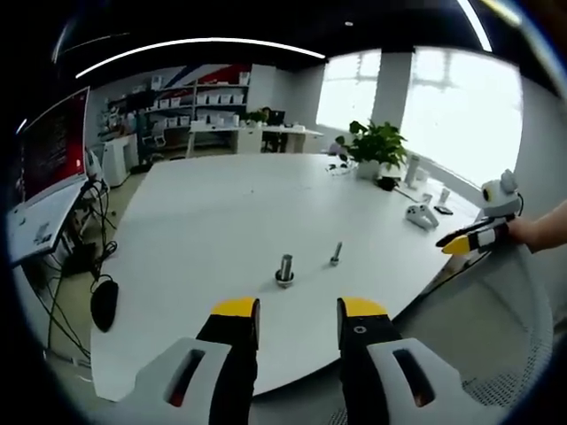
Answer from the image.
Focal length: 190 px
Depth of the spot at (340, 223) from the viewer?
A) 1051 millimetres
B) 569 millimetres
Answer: B)
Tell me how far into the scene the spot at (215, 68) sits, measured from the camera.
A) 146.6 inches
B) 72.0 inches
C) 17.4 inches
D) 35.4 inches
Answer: A)
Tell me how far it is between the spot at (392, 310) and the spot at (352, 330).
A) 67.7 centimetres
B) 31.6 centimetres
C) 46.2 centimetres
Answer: B)
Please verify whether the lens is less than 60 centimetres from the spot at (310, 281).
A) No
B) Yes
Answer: B)
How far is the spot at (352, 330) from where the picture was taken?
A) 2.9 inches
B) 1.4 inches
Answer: A)
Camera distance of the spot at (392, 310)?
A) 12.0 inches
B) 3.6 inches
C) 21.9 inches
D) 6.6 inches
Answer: A)
